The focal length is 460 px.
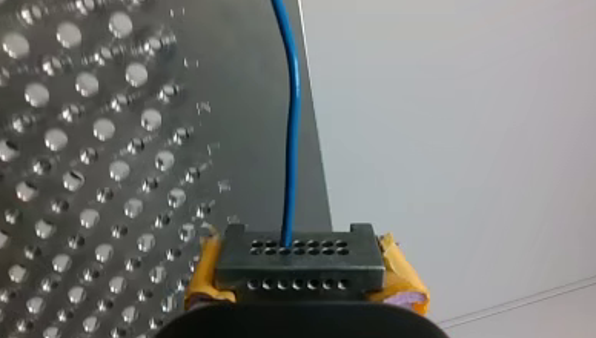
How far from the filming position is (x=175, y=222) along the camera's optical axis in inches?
8.71

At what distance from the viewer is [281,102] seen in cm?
20.9

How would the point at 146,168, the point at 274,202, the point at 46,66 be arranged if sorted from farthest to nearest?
1. the point at 274,202
2. the point at 146,168
3. the point at 46,66

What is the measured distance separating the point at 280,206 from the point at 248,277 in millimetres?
123

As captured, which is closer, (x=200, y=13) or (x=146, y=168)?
(x=200, y=13)

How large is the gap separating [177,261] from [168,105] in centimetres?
8.0

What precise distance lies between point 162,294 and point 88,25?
132mm

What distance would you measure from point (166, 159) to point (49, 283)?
0.09 metres

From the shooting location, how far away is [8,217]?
20.2 centimetres

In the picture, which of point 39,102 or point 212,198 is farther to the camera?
point 212,198

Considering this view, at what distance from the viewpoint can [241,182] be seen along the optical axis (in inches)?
8.67

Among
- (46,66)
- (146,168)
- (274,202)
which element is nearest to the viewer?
(46,66)

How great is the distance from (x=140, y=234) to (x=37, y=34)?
9.5cm

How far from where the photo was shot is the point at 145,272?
22.8cm

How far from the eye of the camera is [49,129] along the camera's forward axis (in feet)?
0.63

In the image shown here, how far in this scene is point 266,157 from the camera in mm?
218

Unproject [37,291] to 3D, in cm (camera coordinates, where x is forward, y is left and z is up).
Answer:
(21.9, 12.5, -5.9)

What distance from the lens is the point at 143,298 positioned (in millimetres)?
235

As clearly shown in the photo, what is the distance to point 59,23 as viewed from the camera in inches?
7.00

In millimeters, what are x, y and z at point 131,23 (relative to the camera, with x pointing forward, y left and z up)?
(183, 65, 57)

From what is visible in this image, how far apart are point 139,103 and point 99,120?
0.71 inches

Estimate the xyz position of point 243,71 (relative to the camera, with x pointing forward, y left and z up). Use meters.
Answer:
(0.200, 0.023, 0.042)

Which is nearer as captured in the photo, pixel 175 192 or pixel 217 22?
pixel 217 22
